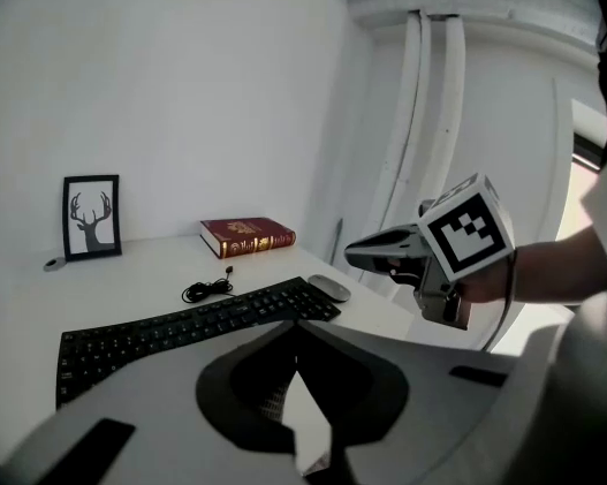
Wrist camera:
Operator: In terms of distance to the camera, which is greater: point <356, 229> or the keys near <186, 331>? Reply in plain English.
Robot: Of point <356, 229> and the keys near <186, 331>, the one farther from the camera is point <356, 229>.
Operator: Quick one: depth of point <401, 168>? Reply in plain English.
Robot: Along the camera's viewing axis, point <401, 168> is 63.6 cm out.
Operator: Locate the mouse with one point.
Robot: <328, 287>
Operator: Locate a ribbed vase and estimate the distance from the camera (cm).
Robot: I don't see the ribbed vase anywhere in the frame.
